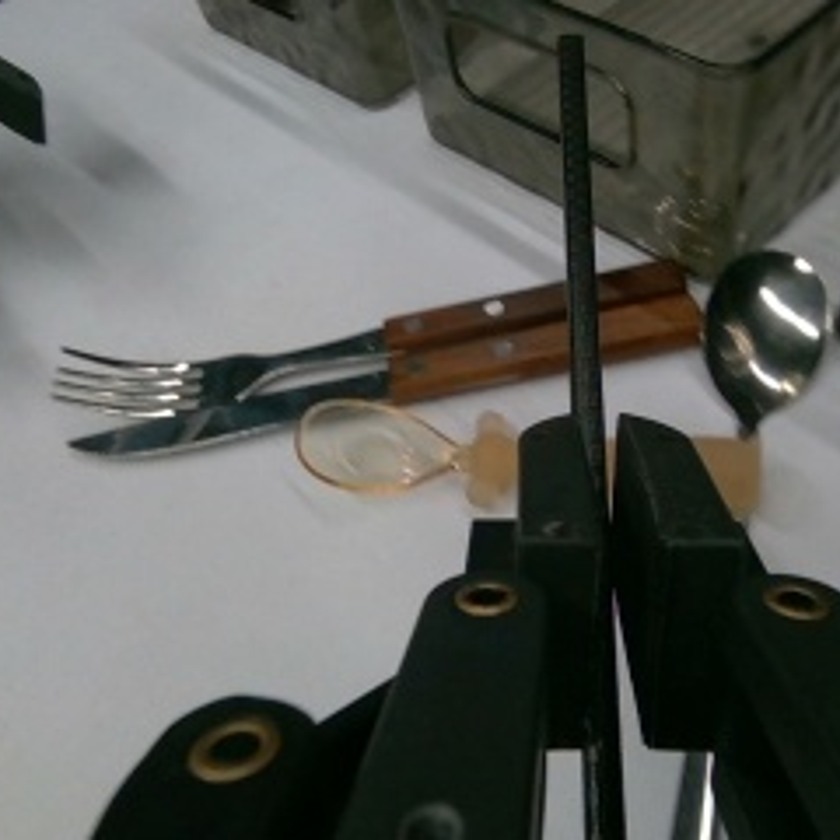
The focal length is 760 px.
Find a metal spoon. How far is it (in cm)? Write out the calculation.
Pixel: (764, 323)
Edges: (766, 253), (766, 411)
Size in pixels = 411 - 253 = 158 px
True size ≈ 4.7 cm
Distance from the camera = focal length * true size / size in pixels = 760 * 4.7 / 158 = 22.6 cm
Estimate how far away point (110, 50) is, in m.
0.41
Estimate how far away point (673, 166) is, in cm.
22.2
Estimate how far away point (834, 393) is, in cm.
21.9
